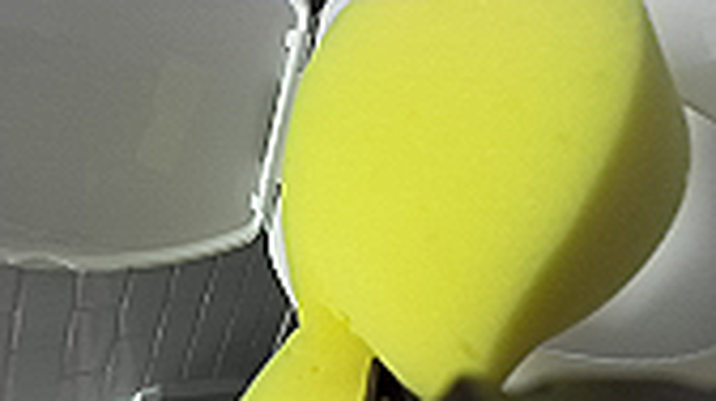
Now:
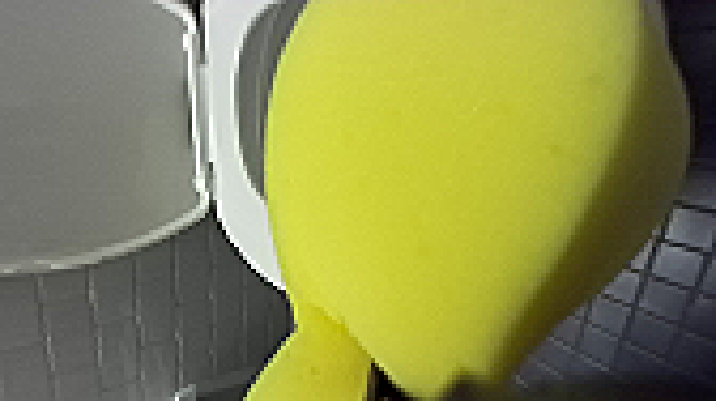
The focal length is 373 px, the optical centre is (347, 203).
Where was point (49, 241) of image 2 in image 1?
[69, 232]
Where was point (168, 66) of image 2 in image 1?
[263, 61]
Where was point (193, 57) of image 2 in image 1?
[297, 58]
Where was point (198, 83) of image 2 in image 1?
[291, 90]
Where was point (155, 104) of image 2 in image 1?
[236, 101]
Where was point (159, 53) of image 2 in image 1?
[258, 44]
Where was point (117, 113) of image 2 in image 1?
[191, 100]
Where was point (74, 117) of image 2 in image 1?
[141, 93]
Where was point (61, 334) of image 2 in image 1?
[34, 309]
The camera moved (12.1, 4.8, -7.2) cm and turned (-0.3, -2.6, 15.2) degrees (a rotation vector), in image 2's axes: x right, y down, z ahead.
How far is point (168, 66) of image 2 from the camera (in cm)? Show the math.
In image 1: (263, 61)
Lens distortion: small
Corrected for the turn = (263, 61) rotated by (0.3, 2.6, -15.2) degrees = (246, 85)
Shift in x = 246 − 168 = 78 px
Pixels from centre = 246 − 347 = -101 px
Depth = (focal length × move right − pixels from centre × move ahead) / shift = (373 × 12.1 − (-101) × (-7.2)) / 78 = (4513.3 − 727.2) / 78 = 3786.1 / 78 = 48.5 cm
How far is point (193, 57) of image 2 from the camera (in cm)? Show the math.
In image 1: (297, 58)
Lens distortion: small
Corrected for the turn = (297, 58) rotated by (0.3, 2.6, -15.2) degrees = (278, 73)
Shift in x = 278 − 193 = 85 px
Pixels from centre = 278 − 347 = -69 px
Depth = (focal length × move right − pixels from centre × move ahead) / shift = (373 × 12.1 − (-69) × (-7.2)) / 85 = (4513.3 − 496.8) / 85 = 4016.5 / 85 = 47.3 cm
